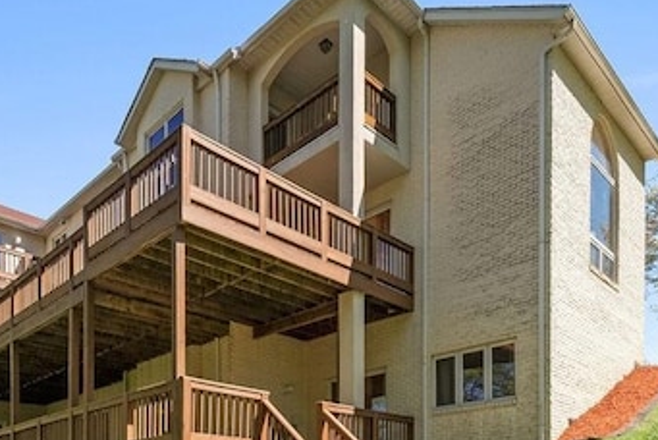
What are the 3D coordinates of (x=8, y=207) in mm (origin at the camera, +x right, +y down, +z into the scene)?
(-11212, -451, 24691)

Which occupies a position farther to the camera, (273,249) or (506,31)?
(506,31)

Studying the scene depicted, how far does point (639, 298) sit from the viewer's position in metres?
16.9

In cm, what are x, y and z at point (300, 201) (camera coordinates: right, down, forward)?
(-49, -30, 1199)

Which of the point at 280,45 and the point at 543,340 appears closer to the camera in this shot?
the point at 543,340

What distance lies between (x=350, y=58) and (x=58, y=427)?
8.62 m

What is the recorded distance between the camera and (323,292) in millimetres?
13216

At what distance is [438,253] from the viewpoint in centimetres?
1382

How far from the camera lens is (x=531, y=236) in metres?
12.7

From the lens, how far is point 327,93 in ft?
48.5

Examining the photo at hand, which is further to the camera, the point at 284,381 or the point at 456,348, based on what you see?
the point at 284,381

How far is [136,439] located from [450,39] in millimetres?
9491

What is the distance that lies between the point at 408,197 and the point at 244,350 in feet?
15.6

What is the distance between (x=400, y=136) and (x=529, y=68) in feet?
8.91

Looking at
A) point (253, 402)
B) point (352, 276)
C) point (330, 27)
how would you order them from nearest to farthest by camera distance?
point (253, 402) < point (352, 276) < point (330, 27)

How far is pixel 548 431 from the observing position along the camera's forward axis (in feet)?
38.6

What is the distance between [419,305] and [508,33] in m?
5.26

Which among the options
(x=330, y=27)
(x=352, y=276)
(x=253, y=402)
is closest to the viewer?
(x=253, y=402)

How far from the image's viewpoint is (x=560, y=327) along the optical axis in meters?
12.6

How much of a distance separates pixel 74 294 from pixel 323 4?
7405 mm

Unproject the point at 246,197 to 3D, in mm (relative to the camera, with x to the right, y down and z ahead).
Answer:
(-1282, -339, 11134)

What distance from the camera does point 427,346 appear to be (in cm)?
1350

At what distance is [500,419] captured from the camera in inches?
487
